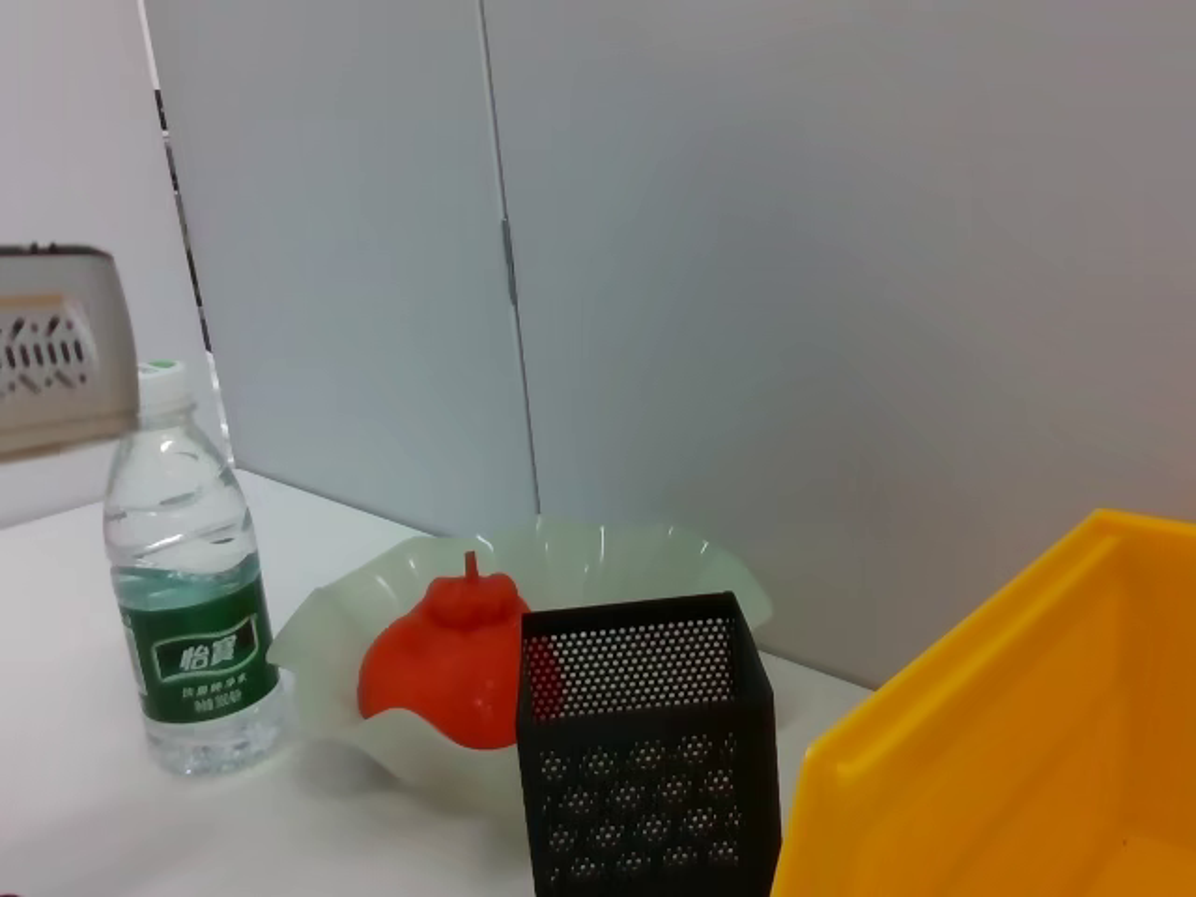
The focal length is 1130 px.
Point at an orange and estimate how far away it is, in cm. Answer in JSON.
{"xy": [447, 653], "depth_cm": 47.3}
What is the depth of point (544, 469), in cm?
65.3
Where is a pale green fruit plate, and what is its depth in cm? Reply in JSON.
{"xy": [337, 638], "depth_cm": 51.6}
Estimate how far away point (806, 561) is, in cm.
52.7
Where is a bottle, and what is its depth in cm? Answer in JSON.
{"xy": [187, 578], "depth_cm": 46.9}
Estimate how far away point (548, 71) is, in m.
0.567
